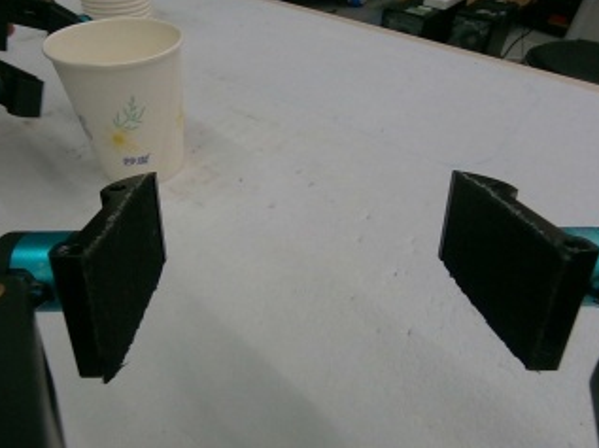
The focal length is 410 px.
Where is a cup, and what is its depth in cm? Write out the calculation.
Location: (119, 95)
Edge pixels: (68, 99), (181, 96)
Span in pixels = sqrt((181 - 68)^2 + (99 - 96)^2) = 113 px
True span ≈ 6.0 cm
Distance = focal length * true span / span in pixels = 410 * 6.0 / 113 = 21.8 cm
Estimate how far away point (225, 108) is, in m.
0.328
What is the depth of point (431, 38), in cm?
150.8
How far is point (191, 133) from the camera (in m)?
0.300
